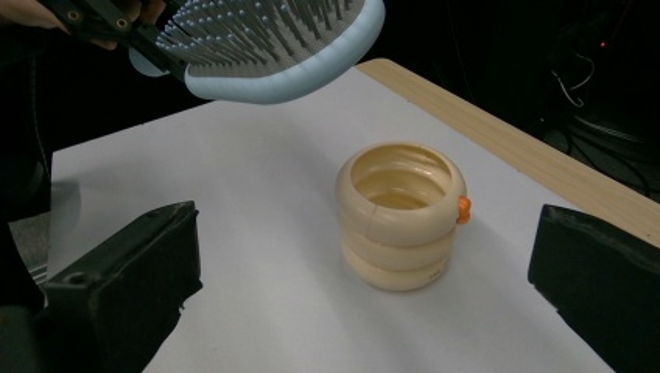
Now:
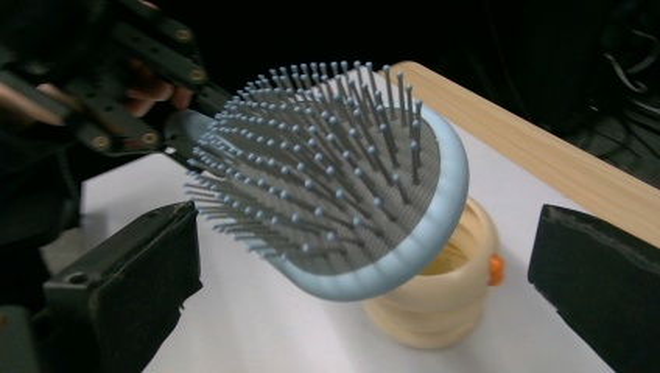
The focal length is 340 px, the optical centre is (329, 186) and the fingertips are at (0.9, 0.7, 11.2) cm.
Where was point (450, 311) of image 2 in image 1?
[422, 247]
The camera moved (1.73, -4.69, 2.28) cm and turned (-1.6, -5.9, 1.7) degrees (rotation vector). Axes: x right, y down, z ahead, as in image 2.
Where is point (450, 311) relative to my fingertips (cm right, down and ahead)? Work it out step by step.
Same point in image 1: (422, 247)
Lens distortion: small
Corrected for the turn = (422, 247) rotated by (1.6, 5.9, -1.7) degrees = (462, 236)
Parallax in y = 236 − 311 = -75 px
Pixels from centre = 236 − 186 = 50 px
Depth = (focal length × move down − pixels from centre × move ahead) ÷ parallax = (340 × (-4.69) − 50 × 2.28) ÷ (-75) = (-1594.6 − 114) ÷ (-75) = -1708.6 ÷ (-75) = 22.8 cm
Right of the camera ≈ 8.2 cm
Down from the camera ≈ 8.5 cm
From the fingertips = (right, down, depth) − fingertips = (8.2, 8.5, 22.8) − (0.9, 0.7, 11.2) = (7.3, 7.8, 11.6) cm
Is that point where the fingertips would close? no
